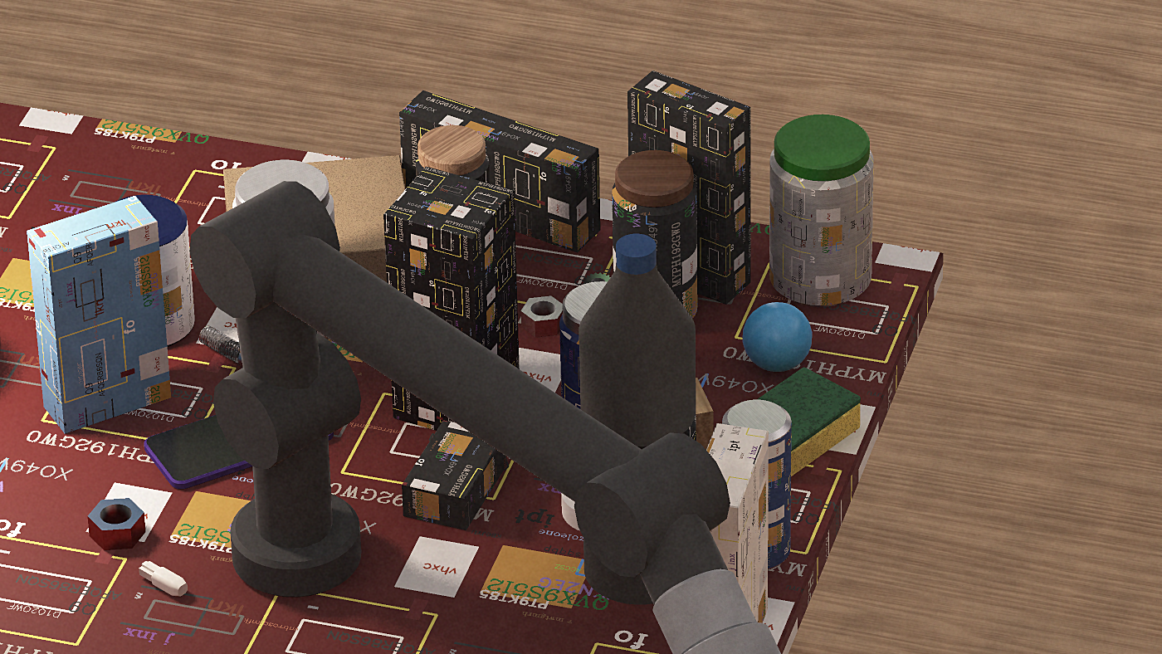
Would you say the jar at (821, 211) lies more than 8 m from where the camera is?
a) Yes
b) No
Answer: b
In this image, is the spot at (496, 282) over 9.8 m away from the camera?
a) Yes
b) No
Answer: b
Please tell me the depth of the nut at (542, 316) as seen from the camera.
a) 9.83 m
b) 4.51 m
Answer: b
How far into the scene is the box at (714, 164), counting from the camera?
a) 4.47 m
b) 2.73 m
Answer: a
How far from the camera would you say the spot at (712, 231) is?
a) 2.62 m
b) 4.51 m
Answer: b
